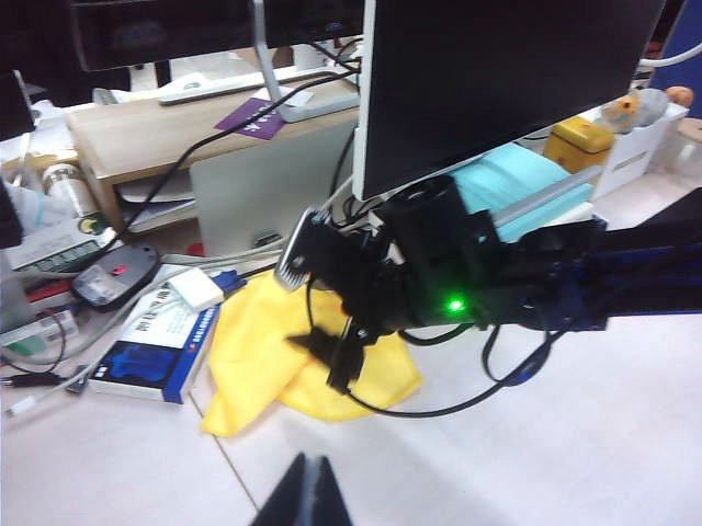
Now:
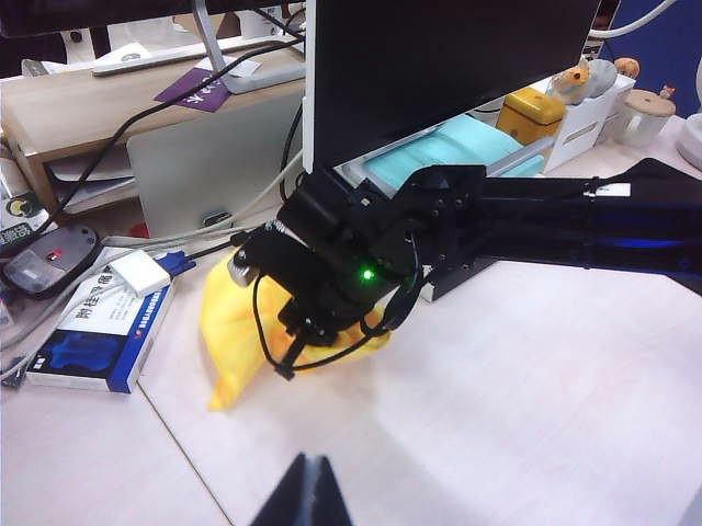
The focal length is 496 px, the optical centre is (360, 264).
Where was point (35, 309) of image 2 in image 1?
[99, 321]
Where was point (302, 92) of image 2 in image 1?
[354, 121]
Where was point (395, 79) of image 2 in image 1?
[443, 110]
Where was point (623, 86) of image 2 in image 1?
[675, 114]
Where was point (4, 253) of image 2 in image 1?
[74, 268]
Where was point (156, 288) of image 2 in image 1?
[210, 305]
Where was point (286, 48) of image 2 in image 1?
[339, 79]
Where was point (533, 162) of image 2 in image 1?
[581, 190]
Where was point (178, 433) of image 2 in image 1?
[225, 444]
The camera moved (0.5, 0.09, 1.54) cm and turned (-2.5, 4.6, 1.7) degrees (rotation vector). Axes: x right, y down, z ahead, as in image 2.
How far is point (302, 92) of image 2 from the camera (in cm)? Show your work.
Same point in image 1: (354, 121)
Lens distortion: small
Without the rotation = (354, 121) rotated by (2.5, -4.6, -1.7) degrees = (309, 97)
Parallax in x = 309 - 302 = 7 px, too small to triangulate
Estimated depth ≈ 66.6 cm
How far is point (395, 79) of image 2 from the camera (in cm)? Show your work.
Same point in image 1: (443, 110)
Lens distortion: small
Without the rotation = (443, 110) rotated by (2.5, -4.6, -1.7) degrees = (399, 86)
Parallax in y = 86 - 79 = 7 px, too small to triangulate
Estimated depth ≈ 48.9 cm
